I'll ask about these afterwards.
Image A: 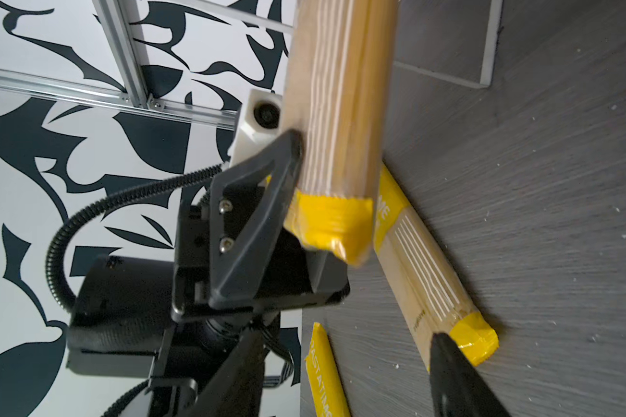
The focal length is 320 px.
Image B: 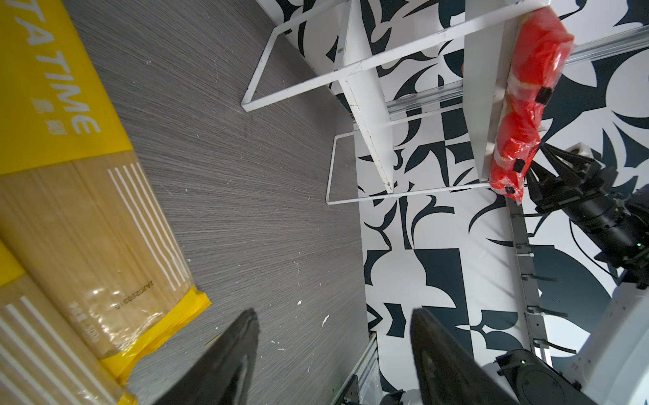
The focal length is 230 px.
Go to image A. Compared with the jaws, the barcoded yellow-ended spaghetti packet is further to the right in the image.
